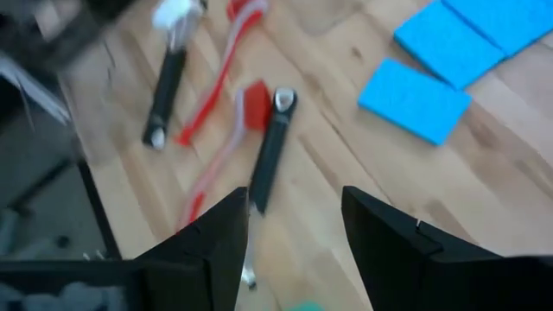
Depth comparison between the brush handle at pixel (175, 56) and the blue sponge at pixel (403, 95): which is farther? the brush handle
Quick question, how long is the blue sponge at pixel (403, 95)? 10.4 centimeters
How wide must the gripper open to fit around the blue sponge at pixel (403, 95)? 6.5 centimeters
